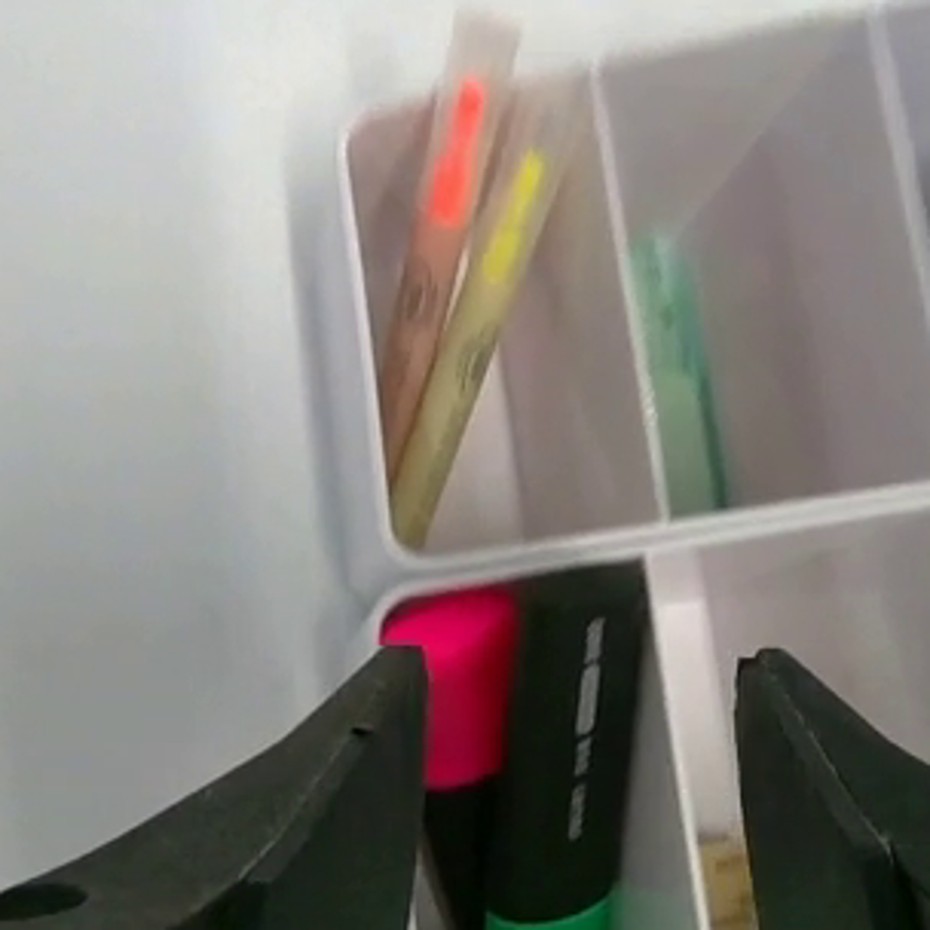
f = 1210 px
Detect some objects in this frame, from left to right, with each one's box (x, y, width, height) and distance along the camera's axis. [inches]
orange highlighter pen: [379, 12, 138, 468]; 9.1 in
yellow highlighter pen: [392, 76, 192, 472]; 9.4 in

